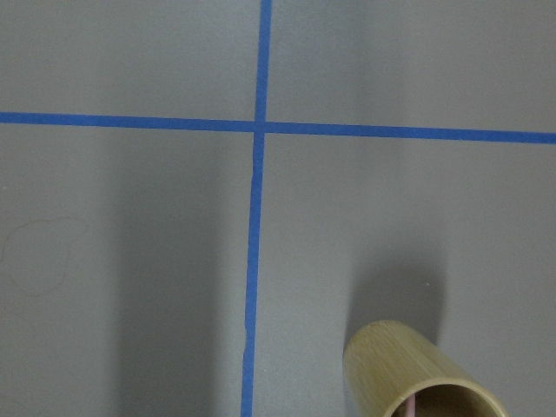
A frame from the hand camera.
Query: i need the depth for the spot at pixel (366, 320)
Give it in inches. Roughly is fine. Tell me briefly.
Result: Somewhere near 14 inches.
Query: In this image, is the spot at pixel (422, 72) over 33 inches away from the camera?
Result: No
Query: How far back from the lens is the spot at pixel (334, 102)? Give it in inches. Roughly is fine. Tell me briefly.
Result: Its depth is about 14 inches.
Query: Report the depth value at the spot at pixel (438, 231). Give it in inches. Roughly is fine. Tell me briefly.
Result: I'd say 14 inches.
